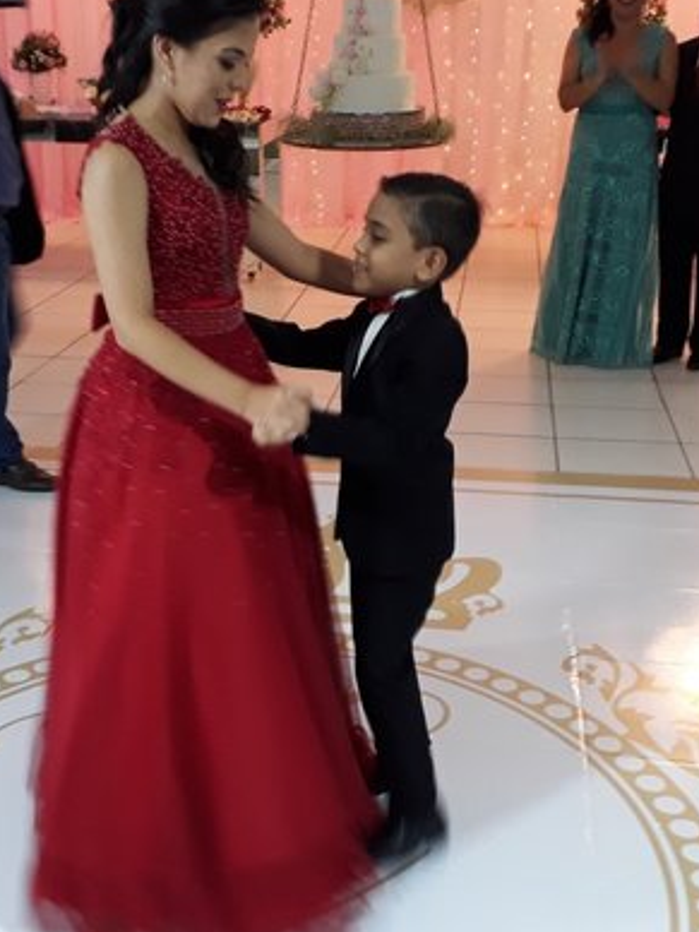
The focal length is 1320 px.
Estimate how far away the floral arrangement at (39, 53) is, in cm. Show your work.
Edges: (10, 59), (67, 59)
Real size ≈ 30.6 cm
Apparent size = 67 - 10 = 57 px
Depth = focal length × real size / apparent size = 1320 × 30.6 / 57 = 708.6 cm
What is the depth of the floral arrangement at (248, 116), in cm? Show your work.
Edges: (224, 117), (272, 115)
Real size ≈ 23.9 cm
Apparent size = √((272 - 224)² + (117 - 115)²) = 48 px
Depth = focal length × real size / apparent size = 1320 × 23.9 / 48 = 657.2 cm
